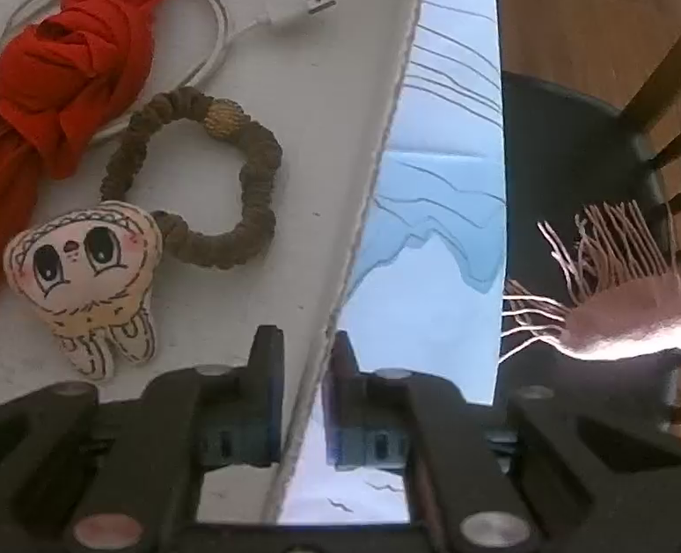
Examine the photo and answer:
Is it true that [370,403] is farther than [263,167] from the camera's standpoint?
No

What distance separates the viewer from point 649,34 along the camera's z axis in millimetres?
1217

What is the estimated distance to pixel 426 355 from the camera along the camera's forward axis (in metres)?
0.232

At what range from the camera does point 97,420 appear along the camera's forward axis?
0.265 ft

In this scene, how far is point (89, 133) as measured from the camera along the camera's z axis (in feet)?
0.704

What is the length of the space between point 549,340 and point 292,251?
0.391 meters

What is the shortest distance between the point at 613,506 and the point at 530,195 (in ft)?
1.894

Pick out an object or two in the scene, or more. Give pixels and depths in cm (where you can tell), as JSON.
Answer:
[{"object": "knotted red cloth", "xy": [73, 83], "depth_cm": 20.4}, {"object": "tooth-shaped plush", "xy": [91, 276], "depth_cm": 19.4}, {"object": "brown scrunchie", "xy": [223, 197], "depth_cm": 23.8}, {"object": "white cable", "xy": [223, 30]}]

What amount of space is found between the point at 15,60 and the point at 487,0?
0.208m

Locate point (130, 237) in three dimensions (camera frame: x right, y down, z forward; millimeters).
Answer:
(-65, -11, 198)

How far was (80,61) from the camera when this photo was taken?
0.202 m

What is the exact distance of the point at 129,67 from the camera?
219 mm

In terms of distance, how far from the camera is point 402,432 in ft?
0.308

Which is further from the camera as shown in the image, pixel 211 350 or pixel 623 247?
pixel 623 247

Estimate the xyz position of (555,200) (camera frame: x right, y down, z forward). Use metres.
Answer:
(0.209, -0.070, 0.610)

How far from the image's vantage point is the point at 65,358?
215mm

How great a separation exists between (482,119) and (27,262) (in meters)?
0.184
